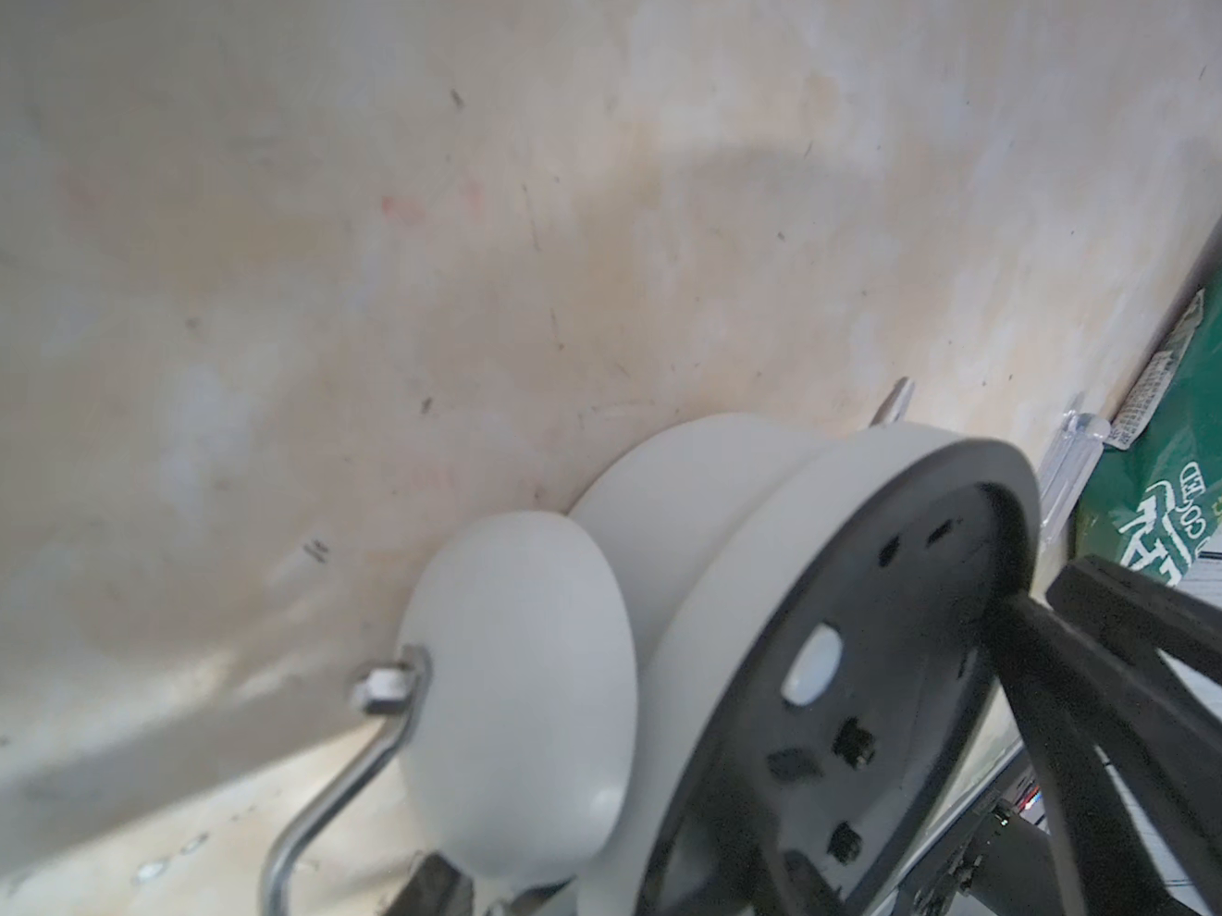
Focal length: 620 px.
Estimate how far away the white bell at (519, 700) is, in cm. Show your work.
Real size ≈ 3.0 cm
Edges: (419, 699), (636, 702)
Size in pixels = sqrt((636 - 419)^2 + (702 - 699)^2) = 217 px
Depth = focal length * real size / size in pixels = 620 * 3.0 / 217 = 8.6 cm
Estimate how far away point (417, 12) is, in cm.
7.4
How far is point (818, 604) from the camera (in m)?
0.08
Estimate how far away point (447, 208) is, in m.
0.08
